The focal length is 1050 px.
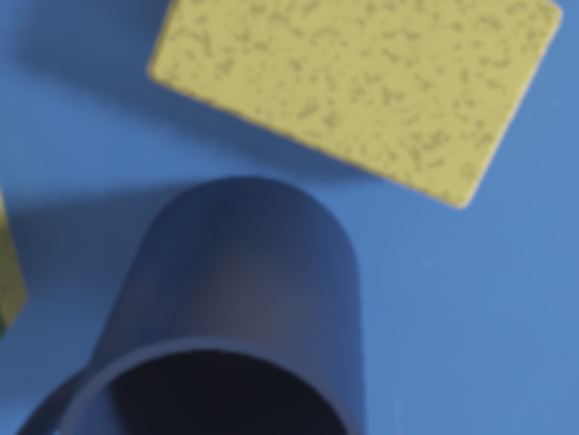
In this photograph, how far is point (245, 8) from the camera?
0.294 m

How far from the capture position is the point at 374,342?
36.8 cm

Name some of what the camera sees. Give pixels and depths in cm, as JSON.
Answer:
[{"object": "sponge", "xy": [349, 29], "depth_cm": 29.5}, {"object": "mug", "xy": [214, 423], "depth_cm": 33.9}]

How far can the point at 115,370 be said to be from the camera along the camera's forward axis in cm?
24.5

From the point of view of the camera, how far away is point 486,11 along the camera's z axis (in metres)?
0.291
